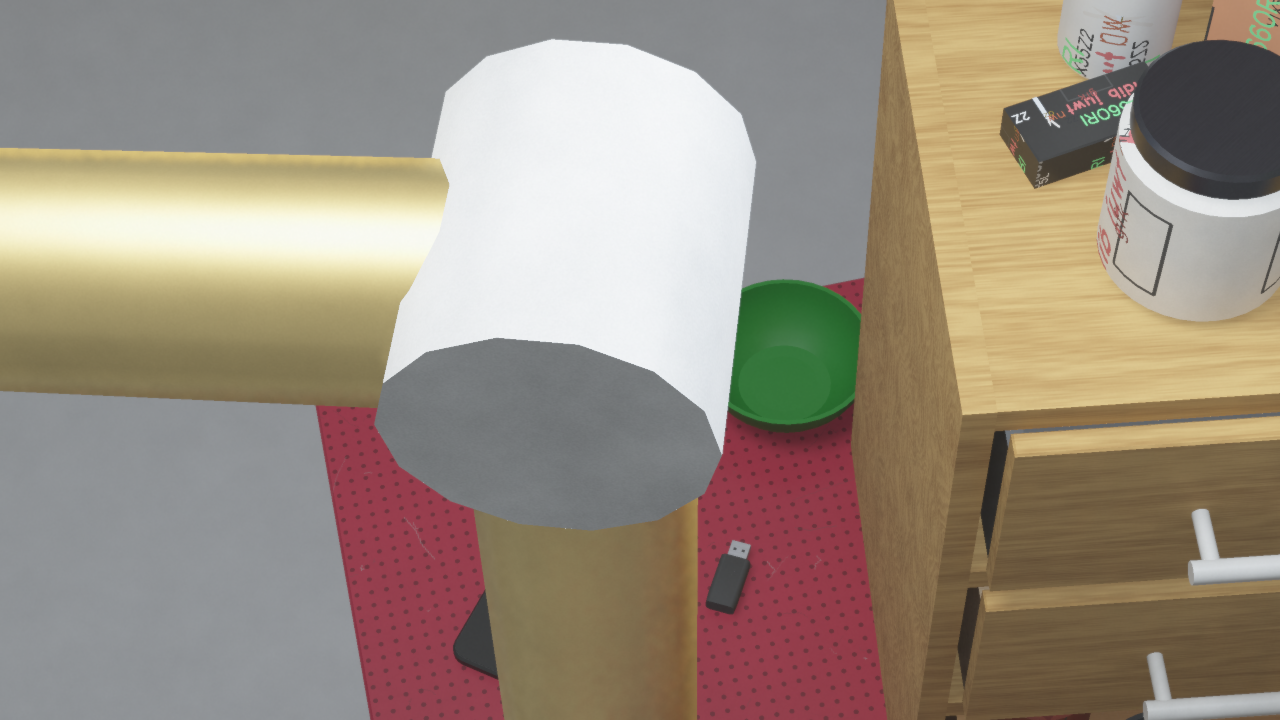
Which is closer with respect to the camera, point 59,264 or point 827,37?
point 59,264

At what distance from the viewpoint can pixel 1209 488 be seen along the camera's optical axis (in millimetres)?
1042

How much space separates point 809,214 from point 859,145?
0.353 feet

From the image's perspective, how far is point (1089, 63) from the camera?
3.586 ft

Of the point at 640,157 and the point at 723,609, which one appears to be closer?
the point at 640,157

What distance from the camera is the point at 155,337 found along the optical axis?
2.292 feet

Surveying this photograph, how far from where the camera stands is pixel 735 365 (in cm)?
152.9

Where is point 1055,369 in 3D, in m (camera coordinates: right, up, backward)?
(0.178, -0.004, -1.014)

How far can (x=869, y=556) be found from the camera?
1430 mm

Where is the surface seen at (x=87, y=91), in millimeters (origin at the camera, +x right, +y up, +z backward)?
(-602, 292, -2571)

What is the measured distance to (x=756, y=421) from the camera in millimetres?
1466

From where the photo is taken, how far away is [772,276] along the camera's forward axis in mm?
2400

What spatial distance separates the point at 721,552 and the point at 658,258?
0.810m

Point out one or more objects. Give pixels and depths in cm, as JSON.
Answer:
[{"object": "bowl", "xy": [793, 356], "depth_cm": 153.6}, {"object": "plug", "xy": [729, 579], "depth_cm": 143.5}]

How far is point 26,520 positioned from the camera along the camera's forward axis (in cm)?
226.1

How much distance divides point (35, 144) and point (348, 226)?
6.360 feet

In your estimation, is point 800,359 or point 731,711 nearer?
point 731,711

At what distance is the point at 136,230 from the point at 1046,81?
0.541m
